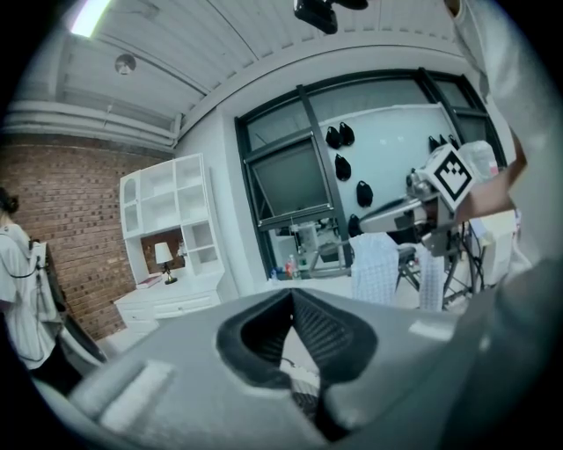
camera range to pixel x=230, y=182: 126 centimeters
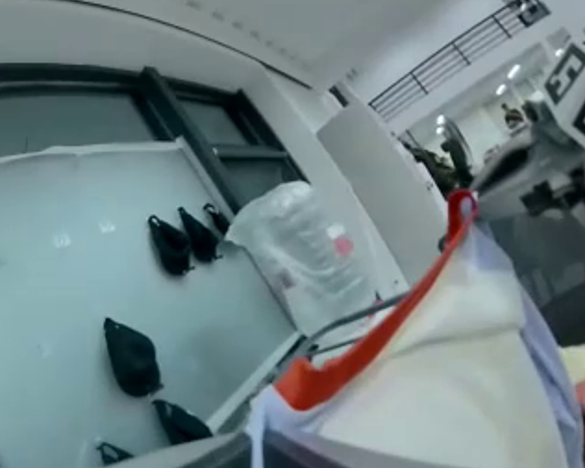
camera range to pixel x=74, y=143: 106 centimeters
